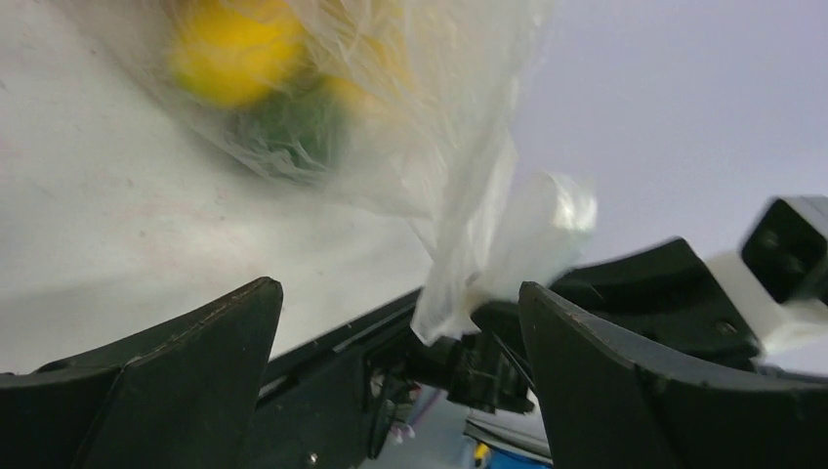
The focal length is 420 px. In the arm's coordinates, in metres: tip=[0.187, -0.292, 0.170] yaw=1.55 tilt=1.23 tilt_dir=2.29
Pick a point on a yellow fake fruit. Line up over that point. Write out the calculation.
Yellow fake fruit: pixel (236, 51)
Spot straight below the gripper: (125, 244)
Gap right in the image ≈ 0.038 m
Gap up in the image ≈ 0.098 m
Image right, in the arm's axes = (cos(yaw), sin(yaw)) = (cos(1.55), sin(1.55)) = (0.021, 1.000)
Image up, in the arm's axes = (-sin(yaw), cos(yaw)) = (-1.000, 0.021)
Move = gap right × image right + gap up × image up = 0.038 × (0.021, 1.000) + 0.098 × (-1.000, 0.021) = (-0.097, 0.040) m
Target = tip + move = (0.187, -0.292) + (-0.097, 0.040) = (0.090, -0.252) m
Distance to move = √((-0.097)² + 0.040²) = 0.105 m
Already lined up (within 0.02 m)? 0.105 ≥ 0.02, so no
